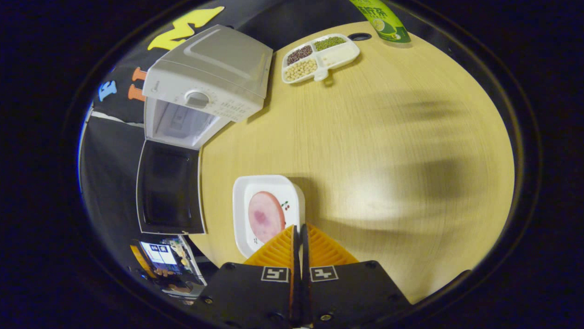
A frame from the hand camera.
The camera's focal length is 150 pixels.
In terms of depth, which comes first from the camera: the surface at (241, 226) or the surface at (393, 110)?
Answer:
the surface at (393, 110)
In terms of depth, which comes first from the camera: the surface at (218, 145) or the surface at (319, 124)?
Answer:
the surface at (319, 124)
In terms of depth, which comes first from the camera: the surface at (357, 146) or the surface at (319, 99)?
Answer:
the surface at (357, 146)
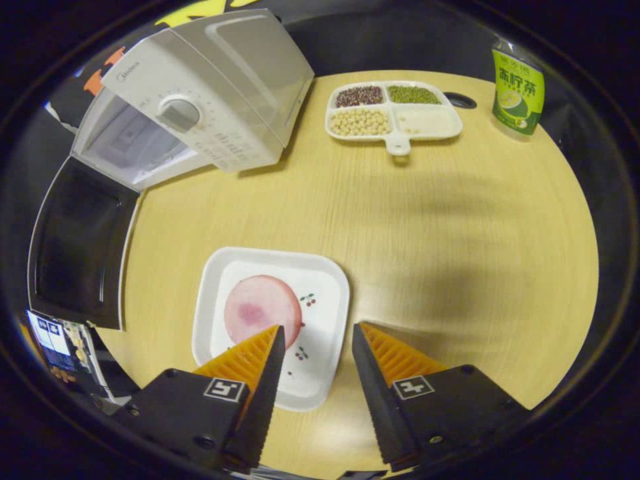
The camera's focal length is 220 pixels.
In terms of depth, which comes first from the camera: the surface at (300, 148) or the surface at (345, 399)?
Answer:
the surface at (345, 399)
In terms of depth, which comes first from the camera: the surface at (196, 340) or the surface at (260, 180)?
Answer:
the surface at (196, 340)
